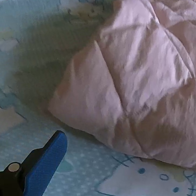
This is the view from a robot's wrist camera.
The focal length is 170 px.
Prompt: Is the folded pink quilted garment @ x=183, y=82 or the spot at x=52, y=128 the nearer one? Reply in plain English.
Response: The folded pink quilted garment @ x=183, y=82 is closer.

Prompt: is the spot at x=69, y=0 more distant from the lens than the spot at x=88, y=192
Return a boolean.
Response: true

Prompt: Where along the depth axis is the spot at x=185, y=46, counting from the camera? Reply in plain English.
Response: Its depth is about 14.8 centimeters.

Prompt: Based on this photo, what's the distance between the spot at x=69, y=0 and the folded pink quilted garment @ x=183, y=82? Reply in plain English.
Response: Estimated: 29.1 centimeters.

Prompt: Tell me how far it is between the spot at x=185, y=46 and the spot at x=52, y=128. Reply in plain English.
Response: That's roughly 16.0 centimeters.

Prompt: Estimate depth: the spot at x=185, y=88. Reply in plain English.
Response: About 13.0 centimeters from the camera.

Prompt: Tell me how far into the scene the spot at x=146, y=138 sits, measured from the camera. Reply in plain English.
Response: Around 13.0 centimeters.

